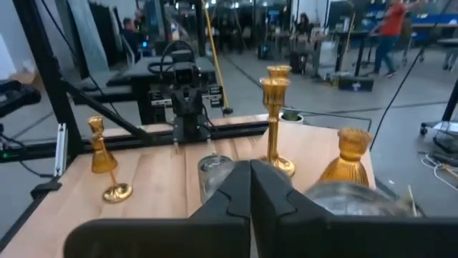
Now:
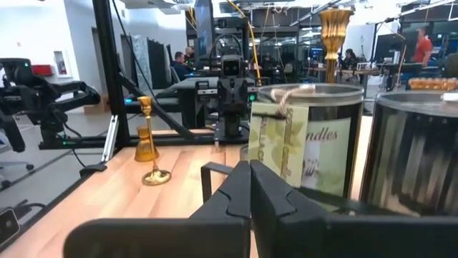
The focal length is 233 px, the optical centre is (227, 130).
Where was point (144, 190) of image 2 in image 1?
[106, 210]
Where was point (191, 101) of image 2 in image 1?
[146, 90]
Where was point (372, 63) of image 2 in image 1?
[325, 29]
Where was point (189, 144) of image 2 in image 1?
[148, 146]
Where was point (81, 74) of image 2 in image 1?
[9, 44]
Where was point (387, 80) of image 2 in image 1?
[338, 46]
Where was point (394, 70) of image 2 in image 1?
[344, 37]
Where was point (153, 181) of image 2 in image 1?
[114, 199]
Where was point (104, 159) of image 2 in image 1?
[56, 174]
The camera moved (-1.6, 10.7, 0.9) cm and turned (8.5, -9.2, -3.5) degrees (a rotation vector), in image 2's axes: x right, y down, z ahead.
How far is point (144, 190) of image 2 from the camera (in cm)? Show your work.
In image 1: (106, 210)
Lens distortion: small
Without the rotation = (106, 210) rotated by (-8.5, 9.2, 3.5) degrees = (139, 237)
Disparity in y = 237 - 190 = 47 px
Pixels from centre = 237 - 130 = 107 px
Depth = (focal length × move down - pixels from centre × move ahead) / disparity = (233 × 10.7 - 107 × 0.9) / 47 = (2493.1 - 96.3) / 47 = 2396.8 / 47 = 51.0 cm
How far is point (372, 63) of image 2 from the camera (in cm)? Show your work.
In image 1: (325, 29)
Lens distortion: small
Without the rotation = (325, 29) rotated by (-8.5, 9.2, 3.5) degrees = (371, 69)
Disparity in y = 69 - 63 = 6 px, too small to triangulate
Estimated depth ≈ 430.4 cm
